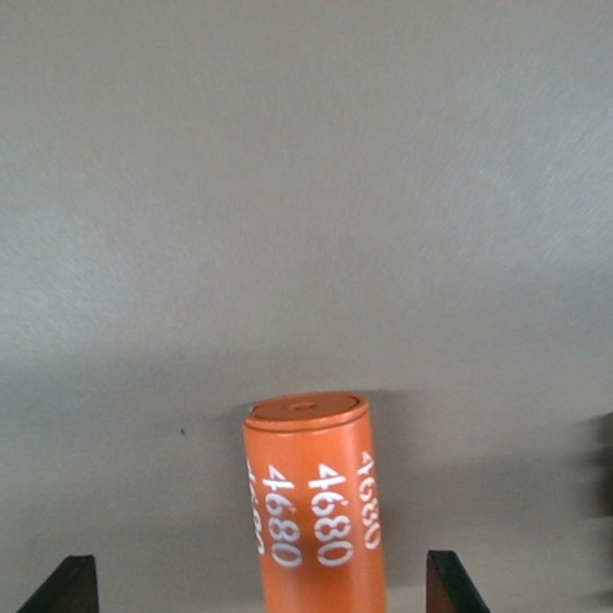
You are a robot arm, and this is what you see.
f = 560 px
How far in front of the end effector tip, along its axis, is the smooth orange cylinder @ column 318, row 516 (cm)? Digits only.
2.2
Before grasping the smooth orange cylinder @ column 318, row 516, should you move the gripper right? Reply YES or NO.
YES
